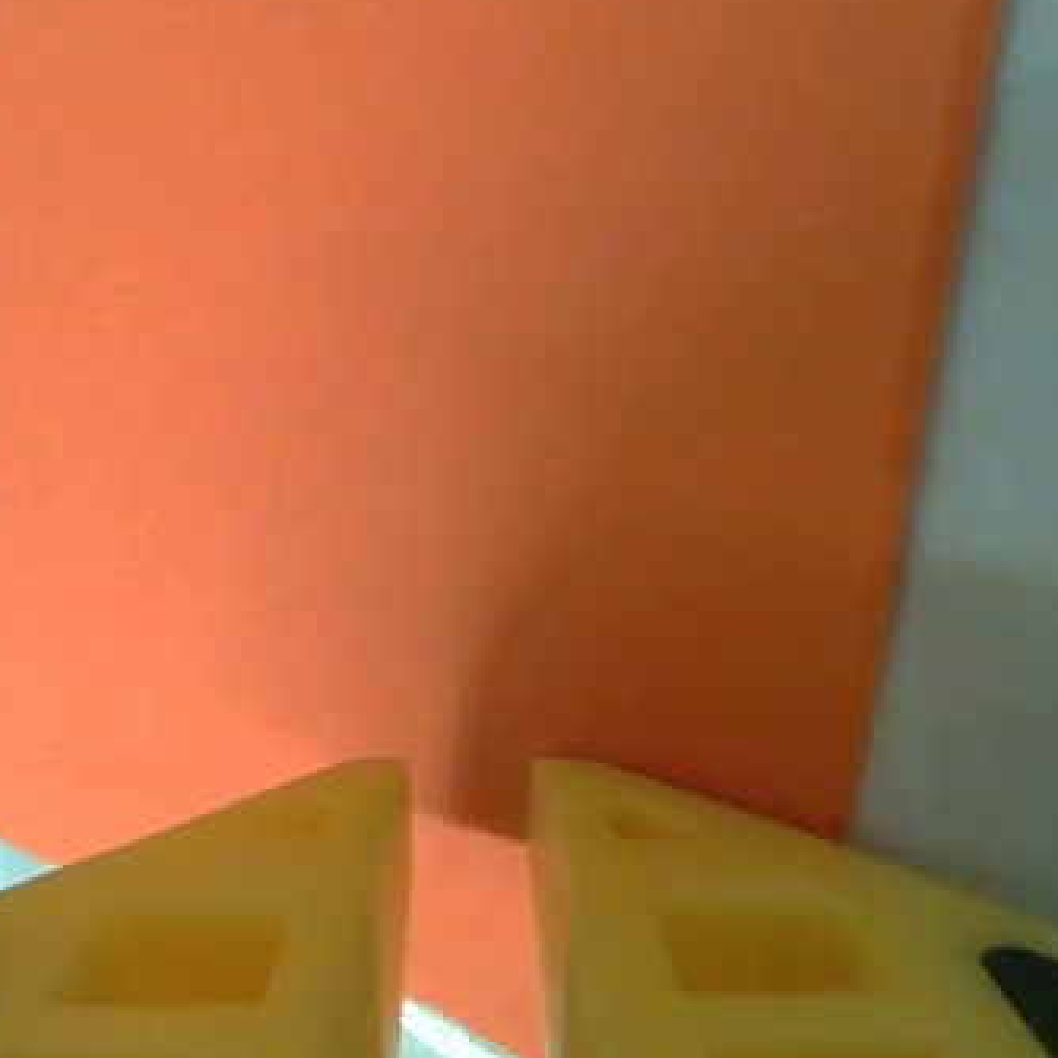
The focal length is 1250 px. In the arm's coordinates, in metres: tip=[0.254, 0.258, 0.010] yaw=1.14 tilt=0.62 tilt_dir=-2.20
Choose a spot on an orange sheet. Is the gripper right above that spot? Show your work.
Orange sheet: at (400, 23)
Going straight down, the gripper lands at: (486, 808)
Gap right in the picture: about -0.005 m
Gap up in the picture: about 0.058 m
Picture right, in the arm's axes = (cos(yaw), sin(yaw)) = (cos(1.14), sin(1.14)) = (0.418, 0.909)
Picture up, in the arm's axes = (-sin(yaw), cos(yaw)) = (-0.909, 0.418)
Move = gap right * picture right + gap up * picture up = -0.005 * (0.418, 0.909) + 0.058 * (-0.909, 0.418) = (-0.055, 0.020) m
New position = tip + move = (0.254, 0.258) + (-0.055, 0.020) = (0.199, 0.278) m
Length of the move = sqrt((-0.055)^2 + 0.020^2) = 0.059 m
Lined up (within 0.02 m)? 0.059 >= 0.02, so no
